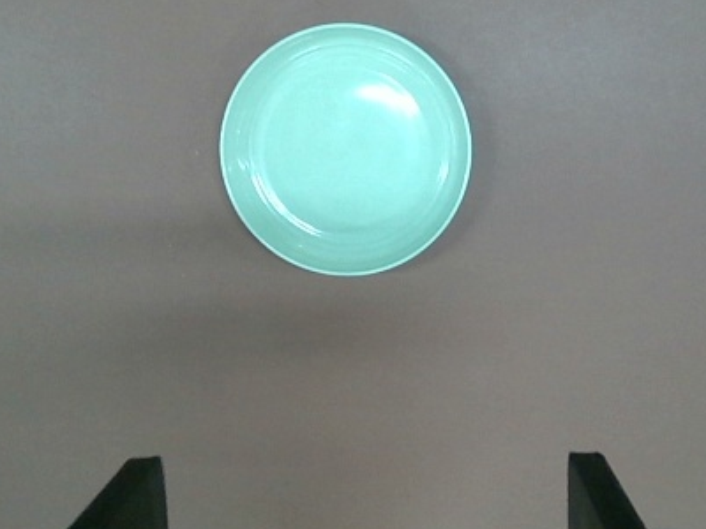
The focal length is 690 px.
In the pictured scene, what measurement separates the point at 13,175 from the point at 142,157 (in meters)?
0.11

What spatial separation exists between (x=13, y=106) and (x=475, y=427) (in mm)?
475

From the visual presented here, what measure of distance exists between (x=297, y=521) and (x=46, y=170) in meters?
0.37

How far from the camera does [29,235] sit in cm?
60.3

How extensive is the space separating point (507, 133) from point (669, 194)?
14.4 cm

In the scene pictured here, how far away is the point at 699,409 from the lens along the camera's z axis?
57.2cm

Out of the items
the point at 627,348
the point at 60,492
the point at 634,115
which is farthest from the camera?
the point at 60,492

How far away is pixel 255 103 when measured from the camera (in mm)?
547

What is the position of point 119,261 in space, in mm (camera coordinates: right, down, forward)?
(-197, -3, 600)

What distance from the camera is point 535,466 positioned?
0.60 metres

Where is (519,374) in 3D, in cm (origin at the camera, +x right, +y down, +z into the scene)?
(14.3, 9.4, 58.3)

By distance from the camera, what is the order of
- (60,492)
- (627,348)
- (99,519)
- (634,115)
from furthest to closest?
(60,492)
(627,348)
(634,115)
(99,519)

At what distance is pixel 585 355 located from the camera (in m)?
0.57

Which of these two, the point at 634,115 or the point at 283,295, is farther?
the point at 283,295

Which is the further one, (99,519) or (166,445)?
(166,445)

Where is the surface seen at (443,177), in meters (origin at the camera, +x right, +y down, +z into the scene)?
(0.074, -0.071, 0.544)

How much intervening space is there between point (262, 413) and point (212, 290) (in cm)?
11.7

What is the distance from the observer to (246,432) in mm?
619

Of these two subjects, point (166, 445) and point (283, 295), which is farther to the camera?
point (166, 445)

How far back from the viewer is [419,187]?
55.2 cm

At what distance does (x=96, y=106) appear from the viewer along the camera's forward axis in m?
0.57

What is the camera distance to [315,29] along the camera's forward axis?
20.44 inches

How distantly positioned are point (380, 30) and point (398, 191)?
0.419ft
